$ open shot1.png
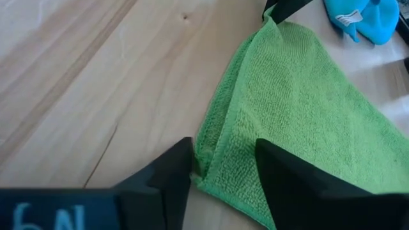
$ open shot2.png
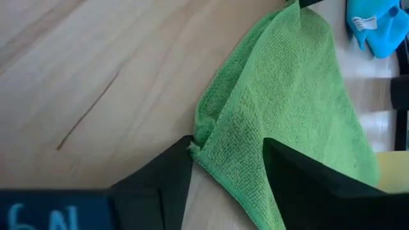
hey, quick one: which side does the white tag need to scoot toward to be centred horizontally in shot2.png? Left.
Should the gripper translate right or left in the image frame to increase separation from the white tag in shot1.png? Left.
